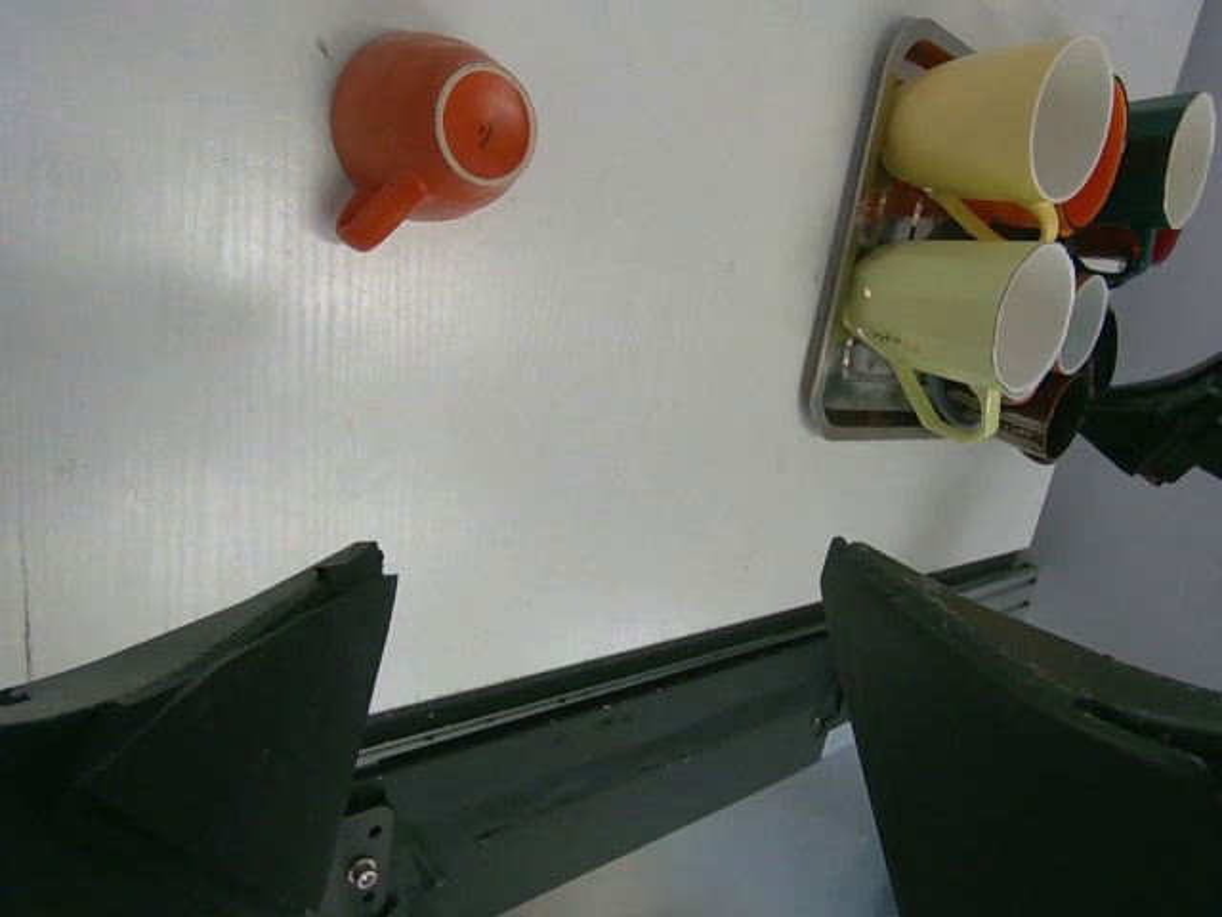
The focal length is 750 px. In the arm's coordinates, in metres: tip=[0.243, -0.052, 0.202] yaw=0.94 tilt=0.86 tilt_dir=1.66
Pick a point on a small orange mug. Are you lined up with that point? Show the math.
Small orange mug: pixel (430, 119)
Going straight down, the gripper lands at: (290, 384)
Gap right in the image ~ 0.037 m
Gap up in the image ~ 0.088 m
Image right, in the arm's axes = (cos(yaw), sin(yaw)) = (cos(0.94), sin(0.94)) = (0.590, 0.808)
Image up, in the arm's axes = (-sin(yaw), cos(yaw)) = (-0.808, 0.590)
Move = gap right * image right + gap up * image up = 0.037 * (0.590, 0.808) + 0.088 * (-0.808, 0.590) = (-0.049, 0.082) m
New position = tip + move = (0.243, -0.052) + (-0.049, 0.082) = (0.194, 0.030) m
Distance to move = sqrt((-0.049)**2 + 0.082**2) = 0.096 m
Lined up (within 0.02 m)? 0.096 >= 0.02, so no
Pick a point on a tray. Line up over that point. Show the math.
Tray: pixel (854, 402)
Going straight down, the gripper lands at: (290, 384)
Gap right in the image ~ 0.368 m
Gap up in the image ~ -0.073 m
Image right, in the arm's axes = (cos(yaw), sin(yaw)) = (cos(0.94), sin(0.94)) = (0.590, 0.808)
Image up, in the arm's axes = (-sin(yaw), cos(yaw)) = (-0.808, 0.590)
Move = gap right * image right + gap up * image up = 0.368 * (0.590, 0.808) + (-0.073) * (-0.808, 0.590) = (0.276, 0.254) m
New position = tip + move = (0.243, -0.052) + (0.276, 0.254) = (0.519, 0.202) m
Distance to move = sqrt(0.276**2 + 0.254**2) = 0.375 m
Lined up already (within 0.02 m)? 0.375 >= 0.02, so no
